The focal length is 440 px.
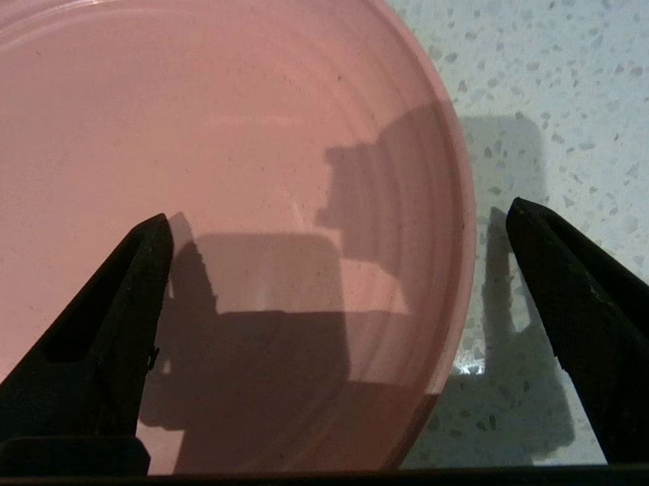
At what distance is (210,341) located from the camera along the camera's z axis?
12.3 centimetres

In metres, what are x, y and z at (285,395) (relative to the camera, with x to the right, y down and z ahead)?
(-0.011, 0.041, 0.118)

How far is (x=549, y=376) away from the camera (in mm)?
122

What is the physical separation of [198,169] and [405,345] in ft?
0.26

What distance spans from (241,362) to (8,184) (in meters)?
0.10

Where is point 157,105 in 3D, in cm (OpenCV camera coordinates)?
(-5.4, -4.4, 13.8)

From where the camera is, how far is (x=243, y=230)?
0.13 m

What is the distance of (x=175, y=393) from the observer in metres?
0.12

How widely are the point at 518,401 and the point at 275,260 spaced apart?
0.08m

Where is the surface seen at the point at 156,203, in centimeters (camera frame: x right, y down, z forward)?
(-5.2, -1.2, 13.2)

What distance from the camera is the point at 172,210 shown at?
131 millimetres

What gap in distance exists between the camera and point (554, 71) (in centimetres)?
14.2

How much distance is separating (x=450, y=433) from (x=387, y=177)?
0.07m

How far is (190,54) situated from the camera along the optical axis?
13.9cm

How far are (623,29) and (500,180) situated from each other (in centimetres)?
6.5

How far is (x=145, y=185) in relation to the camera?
133 millimetres

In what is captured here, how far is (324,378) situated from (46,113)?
123 millimetres

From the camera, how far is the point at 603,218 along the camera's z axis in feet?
0.43
